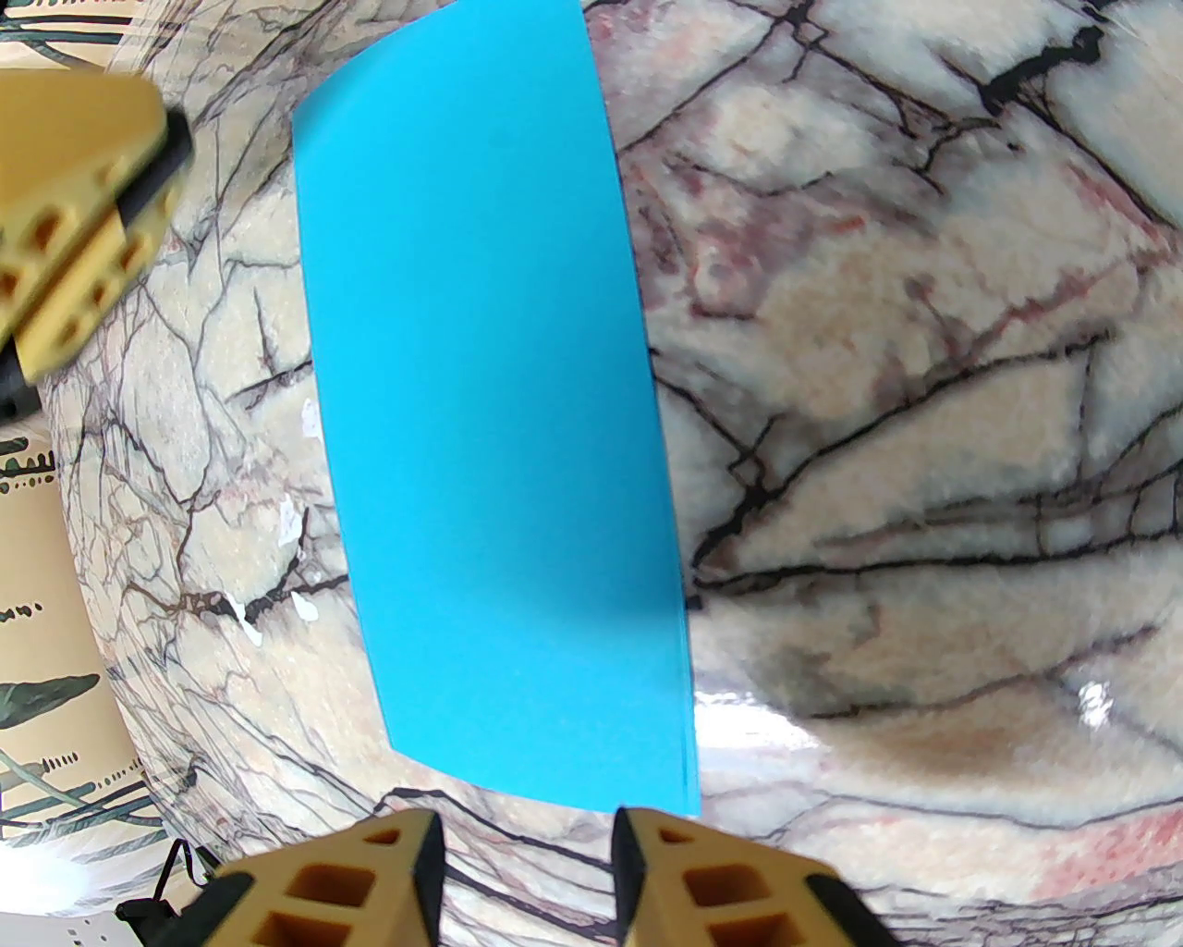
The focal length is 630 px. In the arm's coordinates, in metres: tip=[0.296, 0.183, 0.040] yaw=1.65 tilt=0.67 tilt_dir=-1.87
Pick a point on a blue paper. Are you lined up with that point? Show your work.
Blue paper: pixel (482, 356)
Spot straight below the gripper: (661, 682)
Gap right in the image ≈ -0.046 m
Gap up in the image ≈ 0.063 m
Image right, in the arm's axes = (cos(yaw), sin(yaw)) = (cos(1.65), sin(1.65)) = (-0.079, 0.997)
Image up, in the arm's axes = (-sin(yaw), cos(yaw)) = (-0.997, -0.079)
Move = gap right * image right + gap up * image up = -0.046 * (-0.079, 0.997) + 0.063 * (-0.997, -0.079) = (-0.059, -0.051) m
Target = tip + move = (0.296, 0.183) + (-0.059, -0.051) = (0.237, 0.132) m
Distance to move = sqrt((-0.059)^2 + (-0.051)^2) = 0.078 m
Lined up (within 0.02 m)? 0.078 >= 0.02, so no
